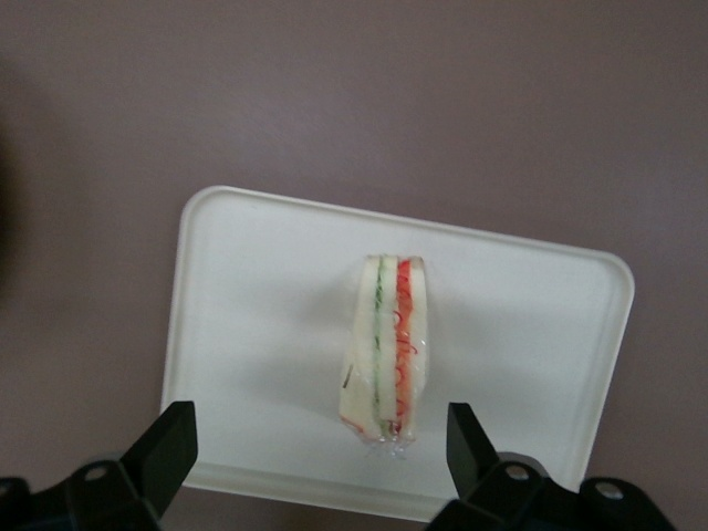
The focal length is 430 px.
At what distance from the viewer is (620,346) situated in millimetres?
371

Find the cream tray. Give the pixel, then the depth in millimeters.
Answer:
(261, 331), 367 millimeters

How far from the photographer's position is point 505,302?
0.365m

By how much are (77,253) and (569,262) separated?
413 millimetres

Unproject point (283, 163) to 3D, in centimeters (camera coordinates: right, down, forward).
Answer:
(-6.0, -8.8, 34.9)

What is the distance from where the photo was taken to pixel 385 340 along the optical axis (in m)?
0.328

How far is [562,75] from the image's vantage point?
341 millimetres

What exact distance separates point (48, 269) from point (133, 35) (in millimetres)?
203

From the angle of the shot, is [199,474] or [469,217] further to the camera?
[199,474]

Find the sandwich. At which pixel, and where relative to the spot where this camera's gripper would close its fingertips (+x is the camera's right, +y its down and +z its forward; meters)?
[388,344], offset (0.036, 0.003, 0.163)

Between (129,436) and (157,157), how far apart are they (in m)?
0.246

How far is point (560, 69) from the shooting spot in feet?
1.115

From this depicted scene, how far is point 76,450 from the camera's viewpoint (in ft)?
1.257

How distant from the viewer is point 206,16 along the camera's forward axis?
33.3cm

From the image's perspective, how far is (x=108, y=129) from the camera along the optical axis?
1.130 feet

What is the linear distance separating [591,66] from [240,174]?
294 millimetres

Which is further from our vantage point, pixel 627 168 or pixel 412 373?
pixel 627 168

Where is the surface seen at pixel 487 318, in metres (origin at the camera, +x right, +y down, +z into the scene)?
(0.111, 0.040, 0.367)

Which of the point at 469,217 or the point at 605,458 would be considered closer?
the point at 469,217
